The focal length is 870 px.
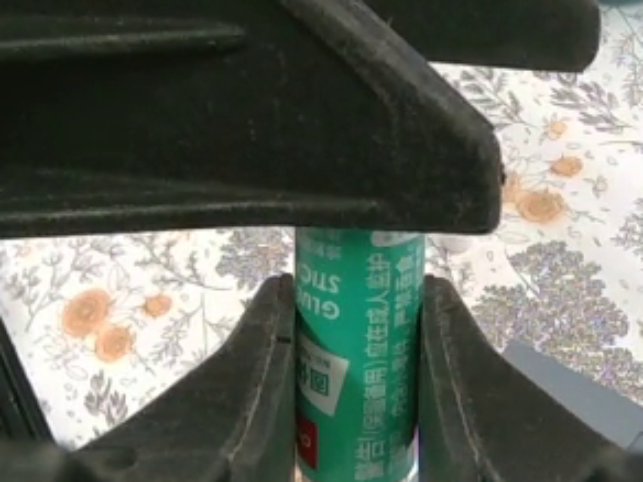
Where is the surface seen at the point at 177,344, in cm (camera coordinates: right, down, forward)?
(-9.7, 6.9, 59.8)

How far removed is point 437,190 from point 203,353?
1.654 ft

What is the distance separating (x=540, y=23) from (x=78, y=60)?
8.4 cm

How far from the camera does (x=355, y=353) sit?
121mm

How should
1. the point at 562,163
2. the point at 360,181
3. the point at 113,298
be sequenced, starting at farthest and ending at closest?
the point at 113,298
the point at 562,163
the point at 360,181

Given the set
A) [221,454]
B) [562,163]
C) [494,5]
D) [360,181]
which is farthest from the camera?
[562,163]

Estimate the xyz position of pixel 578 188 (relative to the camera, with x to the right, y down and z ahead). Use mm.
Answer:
(176, -36, 582)

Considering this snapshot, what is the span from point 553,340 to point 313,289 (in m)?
0.426

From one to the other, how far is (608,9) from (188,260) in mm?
388

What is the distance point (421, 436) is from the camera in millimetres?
84

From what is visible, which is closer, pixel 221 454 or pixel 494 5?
pixel 221 454

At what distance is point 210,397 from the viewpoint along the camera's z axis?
9.5cm

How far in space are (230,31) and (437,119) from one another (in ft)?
0.085

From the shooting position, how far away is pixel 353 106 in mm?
99

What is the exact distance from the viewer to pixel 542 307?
0.535 meters

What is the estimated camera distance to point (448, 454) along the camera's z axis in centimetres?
7.9

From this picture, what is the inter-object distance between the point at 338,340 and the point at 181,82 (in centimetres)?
4.2

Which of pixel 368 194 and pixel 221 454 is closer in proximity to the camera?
pixel 221 454

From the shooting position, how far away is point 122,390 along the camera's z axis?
589 millimetres

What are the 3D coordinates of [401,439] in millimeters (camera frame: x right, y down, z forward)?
(8, 19, 84)

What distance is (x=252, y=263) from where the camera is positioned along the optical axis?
62.3 centimetres

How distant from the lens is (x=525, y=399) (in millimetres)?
93
